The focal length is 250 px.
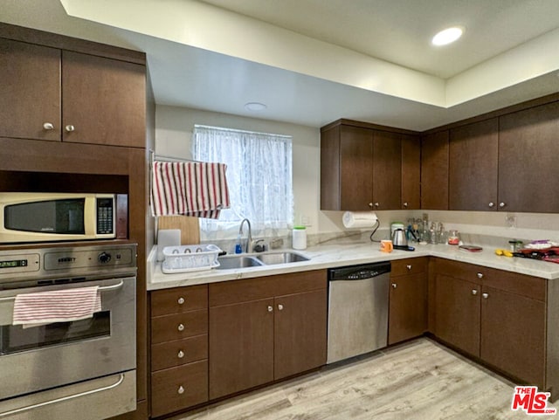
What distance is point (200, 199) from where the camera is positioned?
167 centimetres

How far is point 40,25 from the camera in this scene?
116 centimetres

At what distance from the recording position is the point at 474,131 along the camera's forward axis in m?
2.39

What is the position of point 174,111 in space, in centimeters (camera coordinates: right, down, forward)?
(-89, -84, 213)

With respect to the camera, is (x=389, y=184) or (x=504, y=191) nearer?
(x=504, y=191)

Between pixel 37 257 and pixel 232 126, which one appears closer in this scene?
pixel 37 257

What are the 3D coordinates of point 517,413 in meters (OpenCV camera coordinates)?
(1.51, 1.29, 1.59)

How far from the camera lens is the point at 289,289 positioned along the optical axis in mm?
1820

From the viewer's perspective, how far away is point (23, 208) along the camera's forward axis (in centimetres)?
118

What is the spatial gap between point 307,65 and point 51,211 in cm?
161

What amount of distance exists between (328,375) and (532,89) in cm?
258

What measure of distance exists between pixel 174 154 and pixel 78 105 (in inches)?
34.3

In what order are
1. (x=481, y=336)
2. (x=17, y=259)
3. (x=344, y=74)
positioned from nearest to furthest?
(x=17, y=259), (x=344, y=74), (x=481, y=336)

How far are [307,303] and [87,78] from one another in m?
1.92

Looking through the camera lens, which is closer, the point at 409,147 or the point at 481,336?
the point at 481,336

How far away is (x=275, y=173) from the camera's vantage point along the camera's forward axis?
2486 millimetres

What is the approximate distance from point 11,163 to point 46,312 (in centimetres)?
71

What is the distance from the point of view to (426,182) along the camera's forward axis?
2834 mm

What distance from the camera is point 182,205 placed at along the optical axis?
5.30 ft

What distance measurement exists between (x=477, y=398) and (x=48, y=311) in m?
2.62

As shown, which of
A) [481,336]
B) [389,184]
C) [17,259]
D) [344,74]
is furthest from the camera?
[389,184]

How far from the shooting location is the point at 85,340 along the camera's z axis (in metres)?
1.28

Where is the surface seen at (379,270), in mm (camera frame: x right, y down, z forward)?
(860, 518, 2156)
